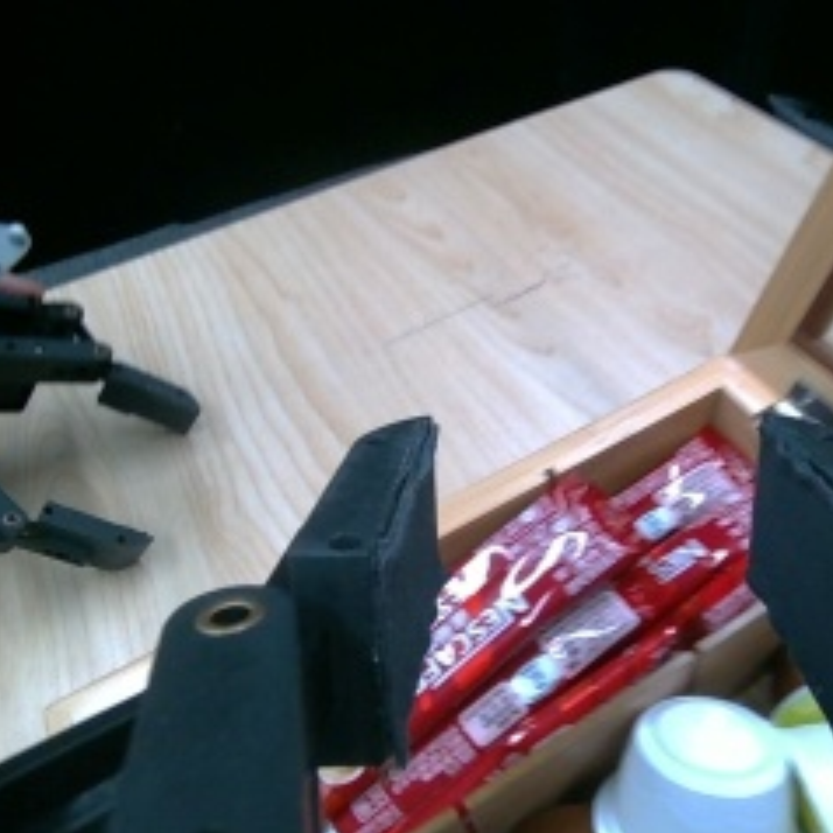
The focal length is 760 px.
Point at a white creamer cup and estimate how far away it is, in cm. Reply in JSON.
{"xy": [698, 785], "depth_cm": 17.6}
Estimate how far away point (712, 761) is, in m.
0.178
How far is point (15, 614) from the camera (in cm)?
29.5
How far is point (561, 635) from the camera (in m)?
0.205
